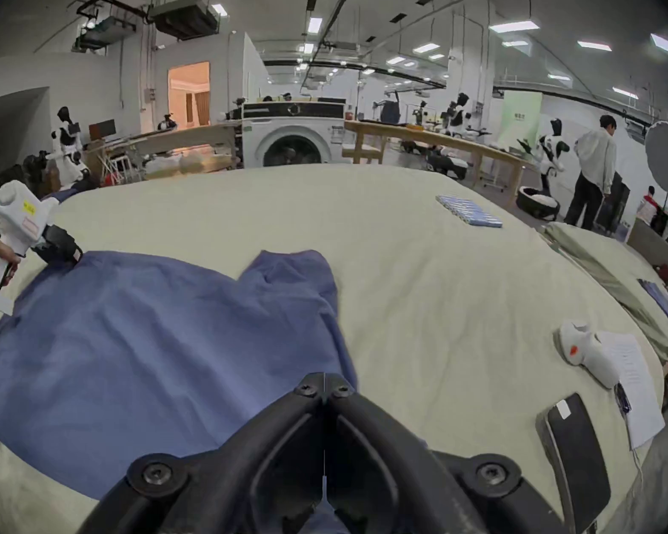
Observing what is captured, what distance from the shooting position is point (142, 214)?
46.5cm

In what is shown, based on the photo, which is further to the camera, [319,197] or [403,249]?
[319,197]

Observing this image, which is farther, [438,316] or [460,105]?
[460,105]

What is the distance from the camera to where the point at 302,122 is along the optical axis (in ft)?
3.96

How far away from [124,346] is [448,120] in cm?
494.6

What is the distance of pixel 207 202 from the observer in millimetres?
524

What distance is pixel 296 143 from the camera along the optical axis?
130.5 centimetres

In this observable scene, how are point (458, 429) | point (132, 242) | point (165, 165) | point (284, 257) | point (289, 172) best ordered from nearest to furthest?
1. point (458, 429)
2. point (284, 257)
3. point (132, 242)
4. point (289, 172)
5. point (165, 165)

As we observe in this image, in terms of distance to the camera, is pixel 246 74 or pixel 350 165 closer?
pixel 350 165

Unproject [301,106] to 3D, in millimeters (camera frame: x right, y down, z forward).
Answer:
(-173, -904, 1157)

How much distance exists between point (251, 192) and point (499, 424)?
663 millimetres

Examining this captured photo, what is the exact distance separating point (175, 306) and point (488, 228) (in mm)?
653

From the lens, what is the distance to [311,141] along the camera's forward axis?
129.6 centimetres

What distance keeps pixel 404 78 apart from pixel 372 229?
28.204 feet

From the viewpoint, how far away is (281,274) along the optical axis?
291 millimetres

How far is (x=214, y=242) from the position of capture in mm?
373

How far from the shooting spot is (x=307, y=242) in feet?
1.28

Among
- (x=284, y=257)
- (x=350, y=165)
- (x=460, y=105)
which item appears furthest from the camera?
(x=460, y=105)

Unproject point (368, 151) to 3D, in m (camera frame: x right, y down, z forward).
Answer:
(0.359, -1.179, 2.295)

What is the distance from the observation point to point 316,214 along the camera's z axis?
48.6 centimetres

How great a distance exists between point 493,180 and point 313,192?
15.354 ft

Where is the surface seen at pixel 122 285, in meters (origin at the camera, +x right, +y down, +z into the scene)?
(-0.304, 0.025, 0.259)

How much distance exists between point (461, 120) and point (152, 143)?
4.23m
